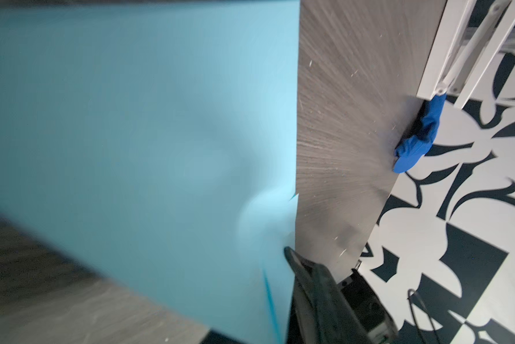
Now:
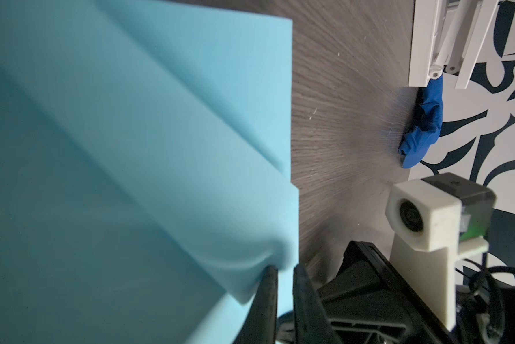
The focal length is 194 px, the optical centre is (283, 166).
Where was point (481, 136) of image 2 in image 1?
[463, 164]
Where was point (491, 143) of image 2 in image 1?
[470, 172]
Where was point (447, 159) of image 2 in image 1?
[430, 177]
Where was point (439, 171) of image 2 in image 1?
[421, 186]
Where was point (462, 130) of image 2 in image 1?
[448, 154]
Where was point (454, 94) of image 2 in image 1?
[450, 120]
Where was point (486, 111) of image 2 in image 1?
[472, 143]
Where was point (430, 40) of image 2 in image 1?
[443, 59]
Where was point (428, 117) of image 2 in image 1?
[424, 130]
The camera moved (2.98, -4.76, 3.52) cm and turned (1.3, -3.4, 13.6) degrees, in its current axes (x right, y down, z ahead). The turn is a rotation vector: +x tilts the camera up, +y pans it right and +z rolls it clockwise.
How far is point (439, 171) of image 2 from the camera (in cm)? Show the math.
Match in image 1: (421, 186)
Lens distortion: small
With the camera's turn undone = (421, 186) rotated by (-1.3, 3.4, -13.6) degrees = (441, 155)
Parallax in y = 155 - 171 = -16 px
Pixels from centre = 155 - 166 = -11 px
Depth = (focal length × move down - pixels from centre × move ahead) / parallax = (194 × (-4.76) - (-11) × 3.52) / (-16) = (-923.44 - (-38.72)) / (-16) = -884.72 / (-16) = 55.3 cm
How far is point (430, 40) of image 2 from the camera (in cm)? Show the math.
Match in image 1: (443, 59)
Lens distortion: small, but non-square pixels can throw off triangulation
Depth by eye ≈ 25.0 cm
